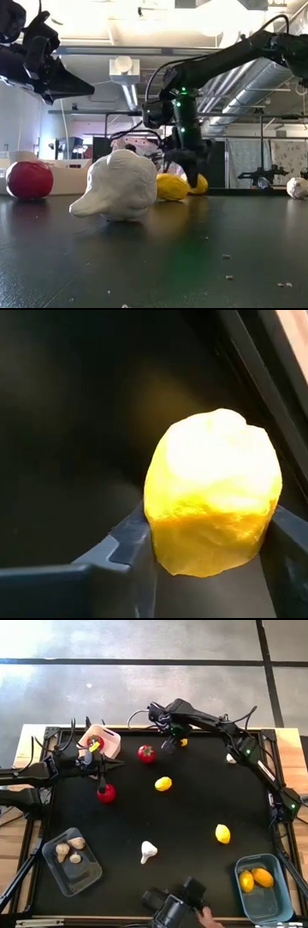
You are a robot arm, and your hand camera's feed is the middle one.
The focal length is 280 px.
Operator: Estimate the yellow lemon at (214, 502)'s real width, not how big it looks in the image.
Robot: 43 mm
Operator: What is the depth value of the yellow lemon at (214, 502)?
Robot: 76 mm
